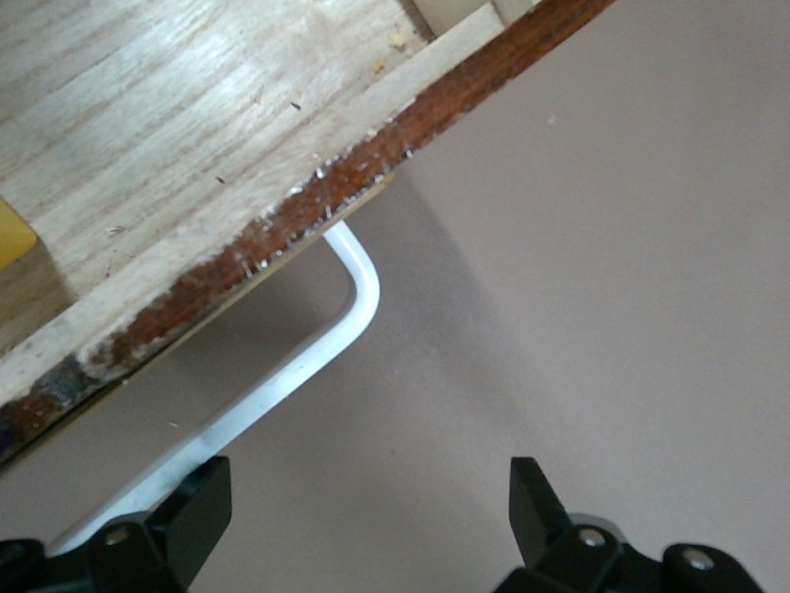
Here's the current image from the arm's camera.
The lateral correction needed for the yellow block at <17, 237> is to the left.
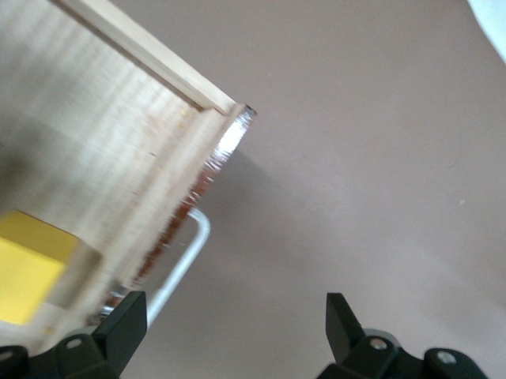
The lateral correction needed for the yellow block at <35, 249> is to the left.
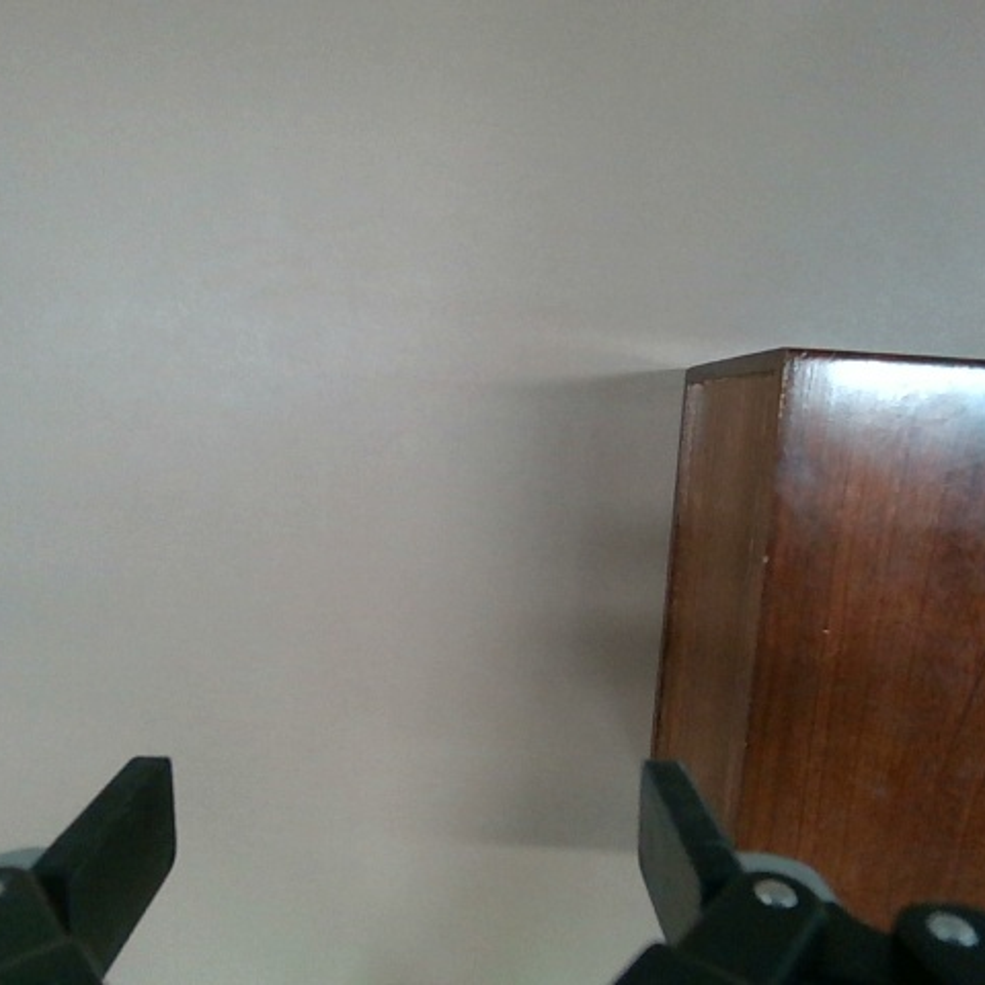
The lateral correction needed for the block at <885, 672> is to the right.
